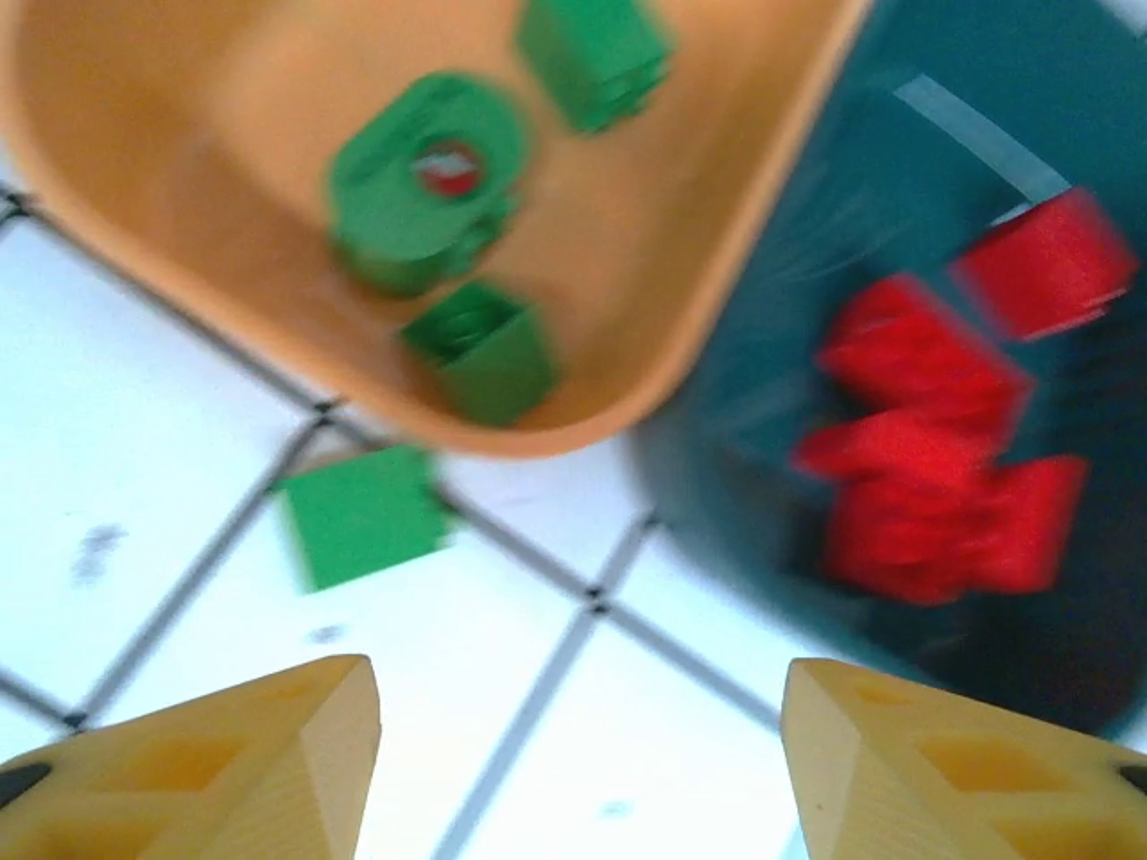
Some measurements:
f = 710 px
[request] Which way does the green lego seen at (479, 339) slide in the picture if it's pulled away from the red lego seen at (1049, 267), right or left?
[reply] Left
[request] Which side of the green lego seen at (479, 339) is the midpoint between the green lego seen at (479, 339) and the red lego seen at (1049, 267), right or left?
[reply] Right
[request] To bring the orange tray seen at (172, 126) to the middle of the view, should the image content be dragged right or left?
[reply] Right
